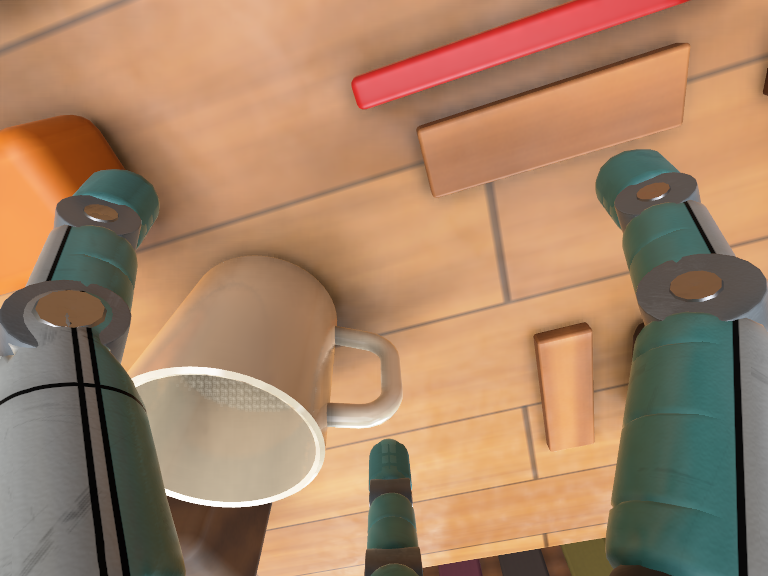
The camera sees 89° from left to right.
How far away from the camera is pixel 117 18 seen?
16.3 centimetres

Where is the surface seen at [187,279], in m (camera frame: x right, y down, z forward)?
(-0.116, -0.005, 0.231)

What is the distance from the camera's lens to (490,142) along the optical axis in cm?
18.4

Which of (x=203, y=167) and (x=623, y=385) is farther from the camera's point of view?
(x=623, y=385)

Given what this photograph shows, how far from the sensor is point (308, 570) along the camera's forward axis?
16.92 inches

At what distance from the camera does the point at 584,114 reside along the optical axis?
0.584 feet

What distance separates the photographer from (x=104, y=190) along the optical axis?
0.096 m

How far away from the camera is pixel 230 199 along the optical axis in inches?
8.09

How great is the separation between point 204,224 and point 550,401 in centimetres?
25.5

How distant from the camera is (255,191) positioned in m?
0.204

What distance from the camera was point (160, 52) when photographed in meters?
0.170

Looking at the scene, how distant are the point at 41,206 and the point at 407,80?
155 mm

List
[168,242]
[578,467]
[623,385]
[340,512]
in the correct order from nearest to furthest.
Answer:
[168,242] < [623,385] < [578,467] < [340,512]

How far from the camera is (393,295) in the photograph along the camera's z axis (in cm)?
24.0

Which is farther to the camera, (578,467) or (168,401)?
(578,467)

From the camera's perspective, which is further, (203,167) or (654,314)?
(203,167)

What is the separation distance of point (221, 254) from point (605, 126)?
20.8 cm

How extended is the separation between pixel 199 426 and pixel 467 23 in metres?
0.236

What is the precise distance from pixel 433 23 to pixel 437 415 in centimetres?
25.0

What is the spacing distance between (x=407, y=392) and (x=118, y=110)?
237 millimetres

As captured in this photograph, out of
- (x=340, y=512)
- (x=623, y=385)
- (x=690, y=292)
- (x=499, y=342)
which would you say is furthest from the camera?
(x=340, y=512)

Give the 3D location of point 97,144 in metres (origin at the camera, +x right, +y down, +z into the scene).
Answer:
(-0.129, -0.065, 0.176)

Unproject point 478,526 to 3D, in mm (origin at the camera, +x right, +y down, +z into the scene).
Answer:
(94, 238, 388)
